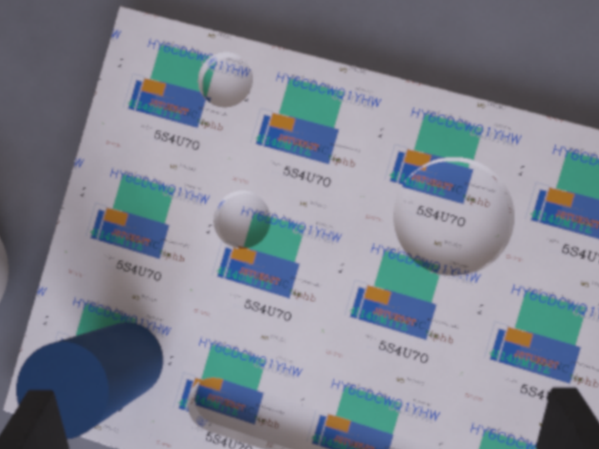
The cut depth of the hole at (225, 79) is 0.5 cm.
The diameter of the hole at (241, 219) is 2.2 cm.
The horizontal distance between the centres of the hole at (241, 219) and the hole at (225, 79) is 5.4 cm.
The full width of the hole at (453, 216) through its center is 4.3 cm.
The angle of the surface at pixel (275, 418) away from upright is 90°.
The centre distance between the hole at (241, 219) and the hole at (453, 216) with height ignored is 7.8 cm.
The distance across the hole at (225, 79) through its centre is 2.1 cm.
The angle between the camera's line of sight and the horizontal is 84°.
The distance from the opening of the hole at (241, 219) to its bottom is 0.7 cm.
